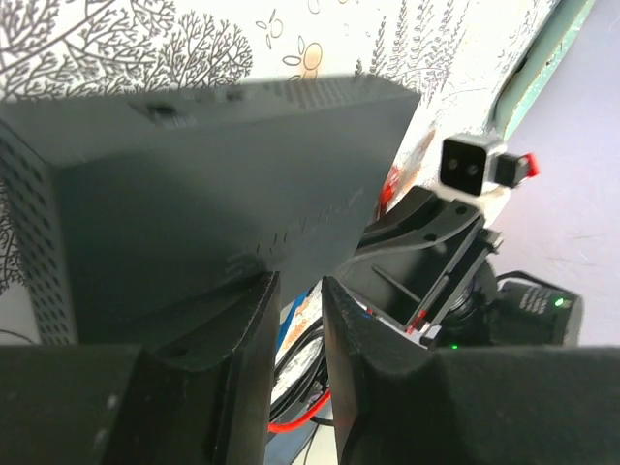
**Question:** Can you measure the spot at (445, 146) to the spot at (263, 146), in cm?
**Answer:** 23.3 centimetres.

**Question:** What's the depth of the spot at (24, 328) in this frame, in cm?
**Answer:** 10.2 centimetres.

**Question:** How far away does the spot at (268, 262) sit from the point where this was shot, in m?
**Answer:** 0.140 metres.

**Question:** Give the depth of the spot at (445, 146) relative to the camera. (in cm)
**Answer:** 29.5 centimetres.

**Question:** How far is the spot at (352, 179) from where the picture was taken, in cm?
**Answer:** 16.6 centimetres.

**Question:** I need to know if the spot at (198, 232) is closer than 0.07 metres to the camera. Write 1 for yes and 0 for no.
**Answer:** 0

